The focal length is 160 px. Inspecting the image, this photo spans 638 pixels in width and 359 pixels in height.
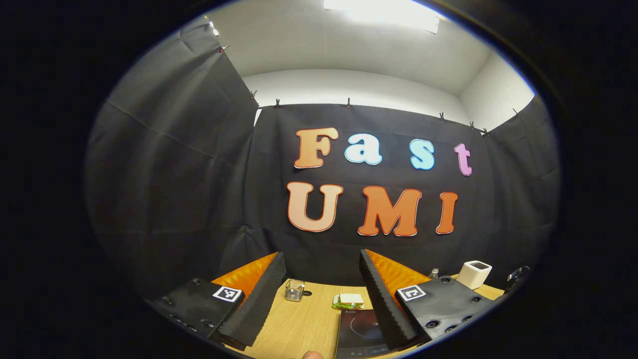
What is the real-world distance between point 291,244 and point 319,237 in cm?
16.9

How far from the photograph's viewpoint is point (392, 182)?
806mm

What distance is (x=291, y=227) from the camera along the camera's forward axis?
83.7 centimetres

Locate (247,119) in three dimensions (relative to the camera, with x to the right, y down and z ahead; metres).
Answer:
(-0.477, -0.461, 0.916)

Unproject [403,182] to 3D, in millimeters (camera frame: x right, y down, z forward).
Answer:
(469, 13, 796)

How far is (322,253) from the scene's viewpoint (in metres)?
0.77

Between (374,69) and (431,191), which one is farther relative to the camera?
(374,69)

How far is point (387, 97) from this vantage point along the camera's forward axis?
1974 millimetres

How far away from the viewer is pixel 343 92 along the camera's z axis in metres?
2.10

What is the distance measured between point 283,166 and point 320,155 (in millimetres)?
235

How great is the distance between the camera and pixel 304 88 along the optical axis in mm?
2238

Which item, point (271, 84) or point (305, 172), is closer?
point (305, 172)

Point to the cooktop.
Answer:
(359, 326)

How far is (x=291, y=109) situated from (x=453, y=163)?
4.116 ft

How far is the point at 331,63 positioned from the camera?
214.3 cm

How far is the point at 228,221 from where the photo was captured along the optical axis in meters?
0.66

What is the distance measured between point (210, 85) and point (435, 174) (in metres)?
1.35

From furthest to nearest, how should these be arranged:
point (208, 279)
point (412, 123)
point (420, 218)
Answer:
point (412, 123), point (420, 218), point (208, 279)
